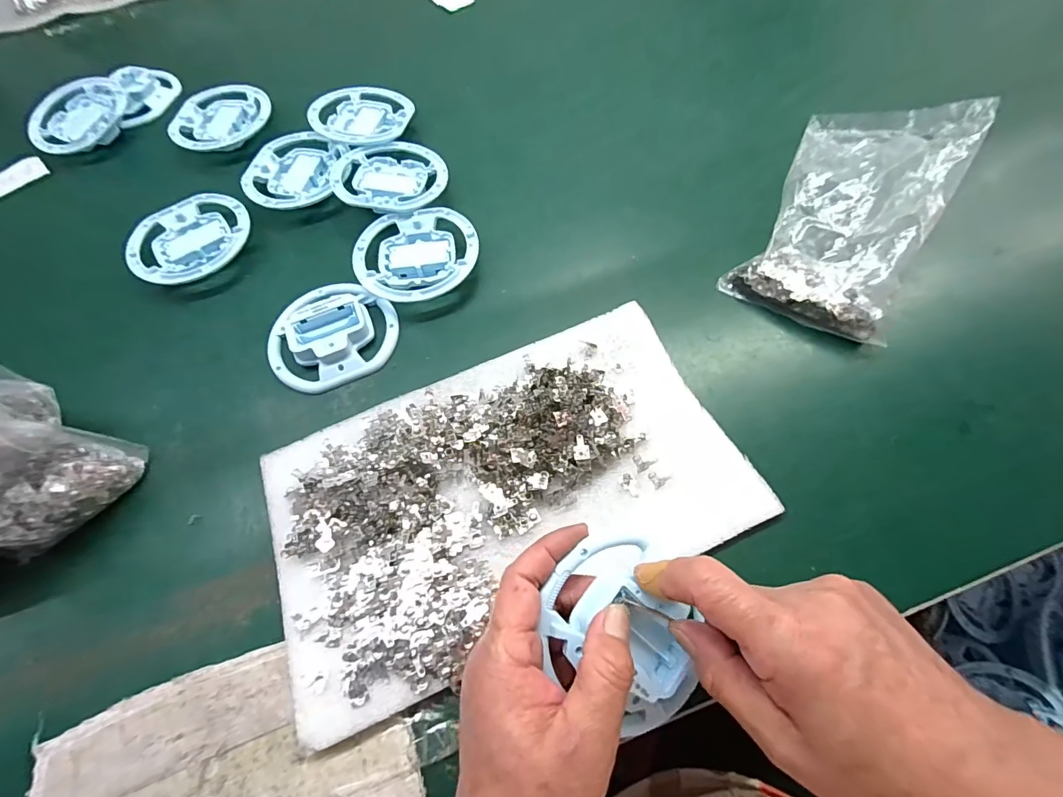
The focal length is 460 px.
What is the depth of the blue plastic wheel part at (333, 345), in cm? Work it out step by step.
Edge pixels: (268, 338), (397, 338)
True span ≈ 10.5 cm
Span in the image = 397 - 268 = 129 px
Distance = focal length * true span / span in the image = 460 * 10.5 / 129 = 37.4 cm
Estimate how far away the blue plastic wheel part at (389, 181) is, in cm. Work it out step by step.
Edge pixels: (330, 180), (449, 174)
True span ≈ 11.3 cm
Span in the image = sqrt((449 - 330)^2 + (180 - 174)^2) = 119 px
Distance = focal length * true span / span in the image = 460 * 11.3 / 119 = 43.7 cm
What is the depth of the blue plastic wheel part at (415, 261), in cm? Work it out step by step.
Edge pixels: (352, 254), (479, 254)
True span ≈ 11.0 cm
Span in the image = 479 - 352 = 127 px
Distance = focal length * true span / span in the image = 460 * 11.0 / 127 = 39.8 cm
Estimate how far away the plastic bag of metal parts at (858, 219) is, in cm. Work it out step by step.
Edge pixels: (979, 98), (855, 343)
True span ≈ 22.1 cm
Span in the image = sqrt((979 - 855)^2 + (343 - 98)^2) = 275 px
Distance = focal length * true span / span in the image = 460 * 22.1 / 275 = 37.0 cm
